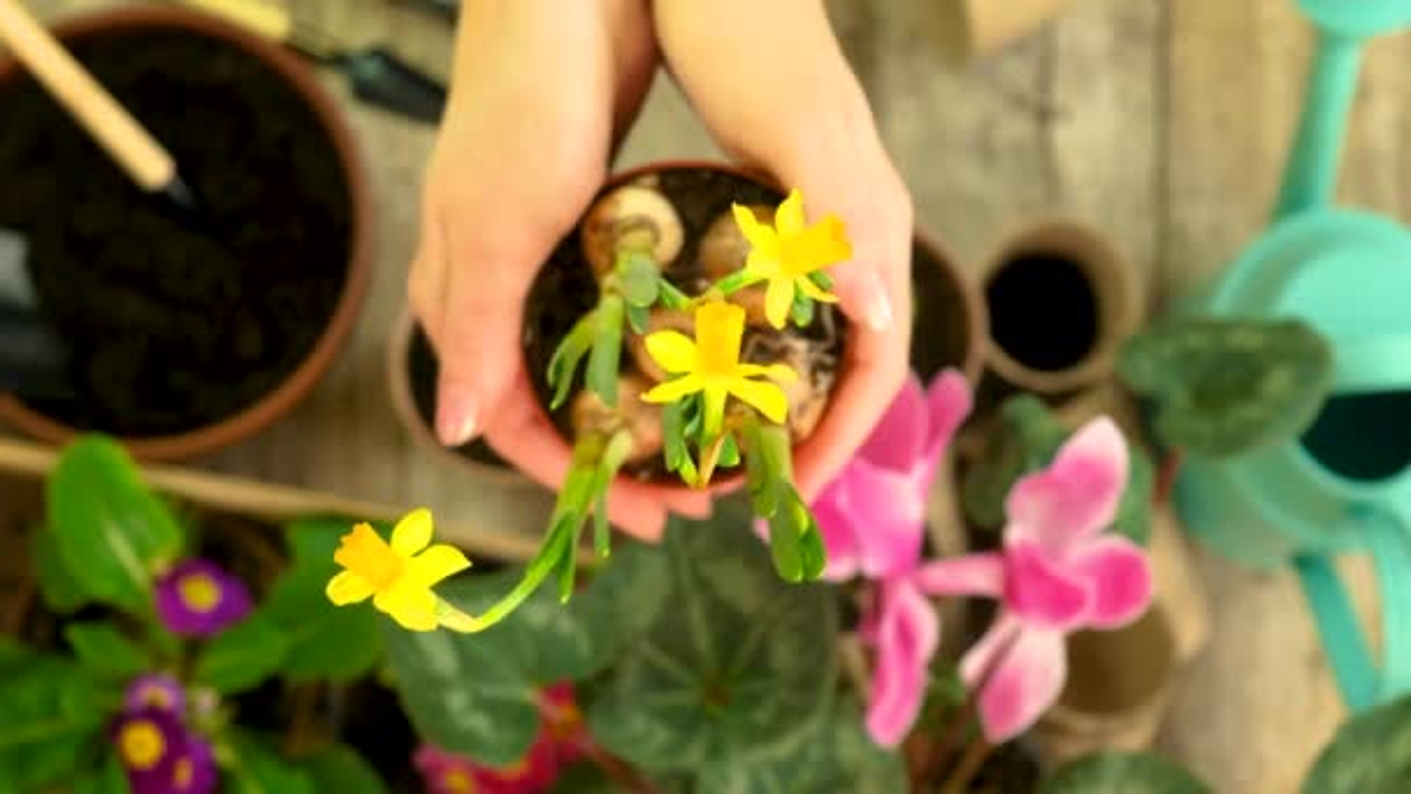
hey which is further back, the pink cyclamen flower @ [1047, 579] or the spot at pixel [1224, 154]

spot at pixel [1224, 154]

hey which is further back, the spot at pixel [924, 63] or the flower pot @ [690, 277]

spot at pixel [924, 63]

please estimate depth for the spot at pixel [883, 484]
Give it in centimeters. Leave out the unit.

69.3

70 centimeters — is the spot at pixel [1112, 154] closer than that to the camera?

no

